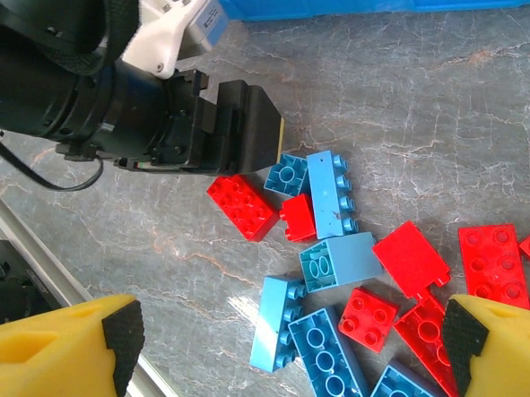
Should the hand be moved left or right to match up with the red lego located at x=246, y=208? Left.
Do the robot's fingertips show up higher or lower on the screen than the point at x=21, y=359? Higher.
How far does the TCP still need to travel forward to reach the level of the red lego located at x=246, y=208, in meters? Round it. Approx. 0.18 m.
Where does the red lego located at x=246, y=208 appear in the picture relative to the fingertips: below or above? Above.
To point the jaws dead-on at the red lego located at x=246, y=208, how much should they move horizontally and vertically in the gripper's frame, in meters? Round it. Left: 0.04 m and down: 0.08 m.
